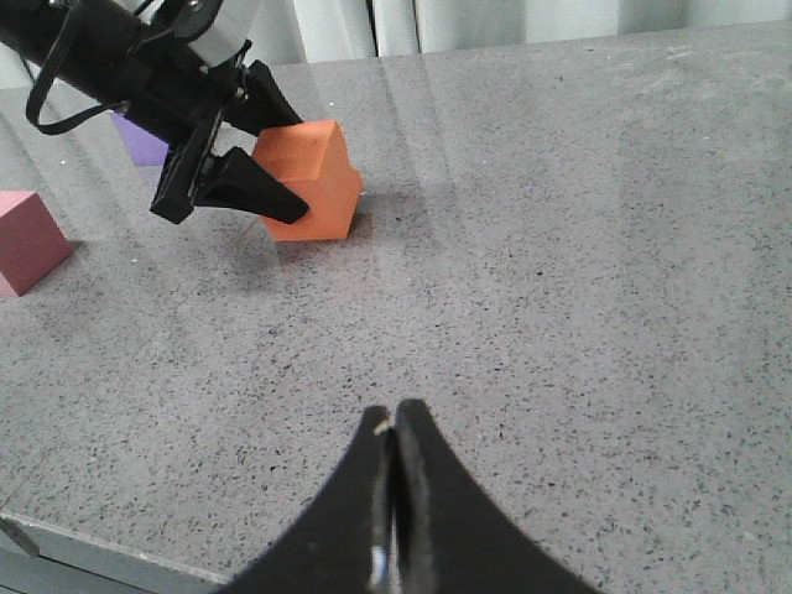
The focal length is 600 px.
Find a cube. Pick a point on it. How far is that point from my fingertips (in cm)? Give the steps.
Where the fingertips would meet: pixel (404, 448), depth: about 11.7 cm
Cube: pixel (319, 175), depth: about 40.7 cm
Ahead = object depth - fingertip depth = 40.7 - 11.7 = 29.0 cm
Right of the fingertips: about -5.5 cm
Down from the fingertips: about -10.5 cm
Straight-line distance = sqrt(ahead^2 + right^2 + down^2) = sqrt(29.0^2 + (-5.5)^2 + (-10.5)^2) = 31.3 cm
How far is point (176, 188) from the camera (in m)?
0.37
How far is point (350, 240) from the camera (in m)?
0.44
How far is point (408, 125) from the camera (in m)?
0.58
